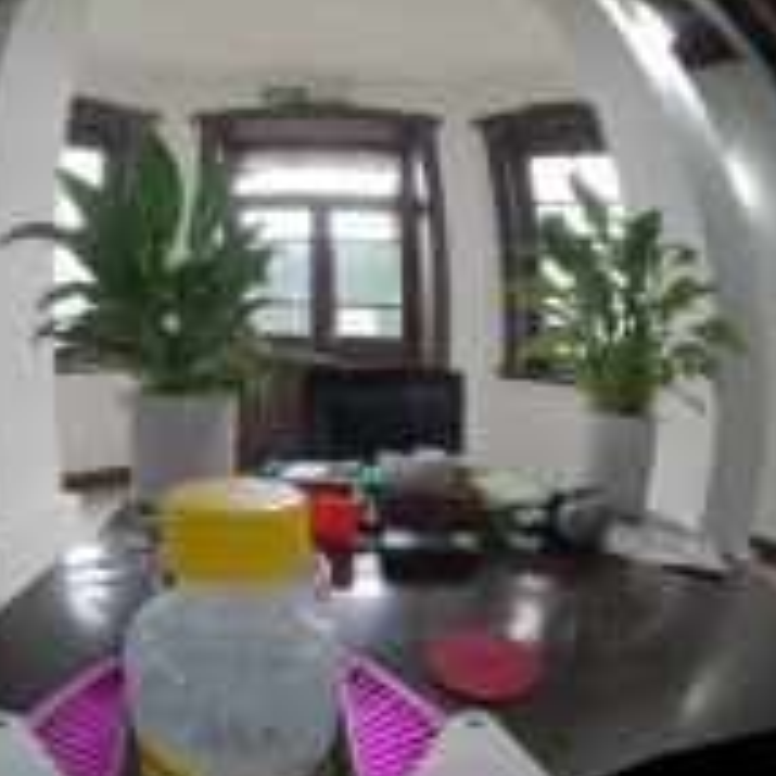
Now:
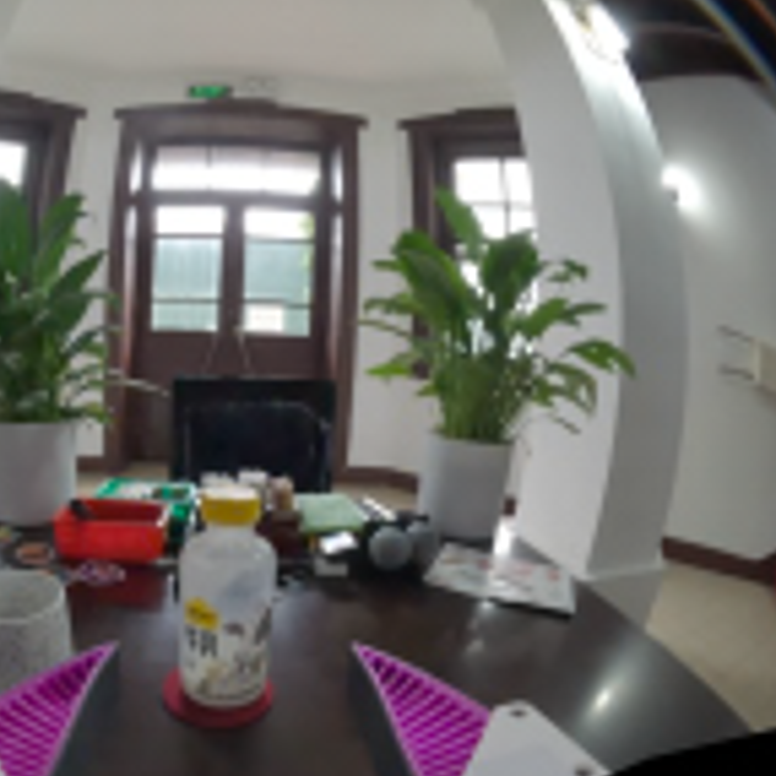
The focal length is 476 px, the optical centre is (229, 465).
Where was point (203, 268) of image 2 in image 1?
[293, 272]
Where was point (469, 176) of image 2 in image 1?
[544, 173]
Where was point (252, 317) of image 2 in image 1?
[344, 320]
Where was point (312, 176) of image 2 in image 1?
[393, 177]
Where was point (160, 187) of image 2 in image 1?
[243, 192]
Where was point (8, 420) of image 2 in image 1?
[165, 392]
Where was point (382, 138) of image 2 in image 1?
[458, 137]
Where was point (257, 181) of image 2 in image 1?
[340, 183]
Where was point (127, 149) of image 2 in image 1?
[207, 154]
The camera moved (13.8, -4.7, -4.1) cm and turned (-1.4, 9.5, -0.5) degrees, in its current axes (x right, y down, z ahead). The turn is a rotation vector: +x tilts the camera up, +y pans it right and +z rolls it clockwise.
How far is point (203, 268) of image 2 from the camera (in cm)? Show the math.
In image 1: (293, 272)
Lens distortion: too large to triangulate
Estimated depth ~ 359.3 cm
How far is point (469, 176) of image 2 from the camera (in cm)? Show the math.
In image 1: (544, 173)
Lens distortion: too large to triangulate
Estimated depth ~ 279.2 cm
